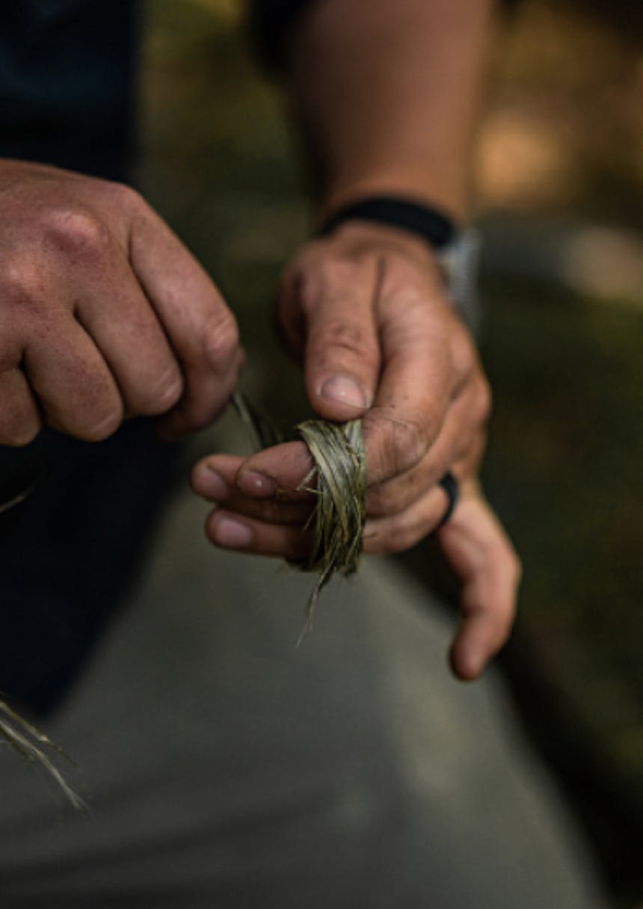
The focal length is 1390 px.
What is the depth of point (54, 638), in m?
0.584
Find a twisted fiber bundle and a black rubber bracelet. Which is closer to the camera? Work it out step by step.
Twisted fiber bundle: at (328, 490), depth ≈ 43.6 cm
Black rubber bracelet: at (398, 217), depth ≈ 59.1 cm
Depths: 43.6 < 59.1
Closer: twisted fiber bundle
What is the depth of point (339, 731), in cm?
62.1
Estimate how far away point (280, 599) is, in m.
0.665
